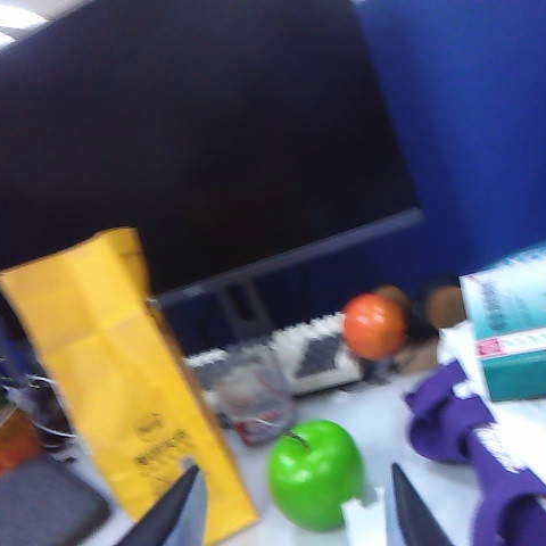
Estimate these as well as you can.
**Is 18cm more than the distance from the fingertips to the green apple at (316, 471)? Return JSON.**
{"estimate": false}

